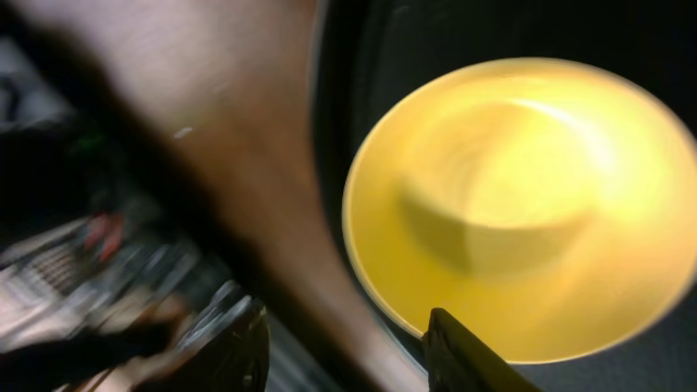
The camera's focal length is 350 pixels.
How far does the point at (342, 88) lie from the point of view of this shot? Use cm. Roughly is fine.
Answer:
17 centimeters
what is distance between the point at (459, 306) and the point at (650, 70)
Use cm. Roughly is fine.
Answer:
12 centimeters
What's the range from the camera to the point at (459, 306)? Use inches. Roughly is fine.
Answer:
7 inches
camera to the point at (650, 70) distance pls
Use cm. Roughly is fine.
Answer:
14 centimeters
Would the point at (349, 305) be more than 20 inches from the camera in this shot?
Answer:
no
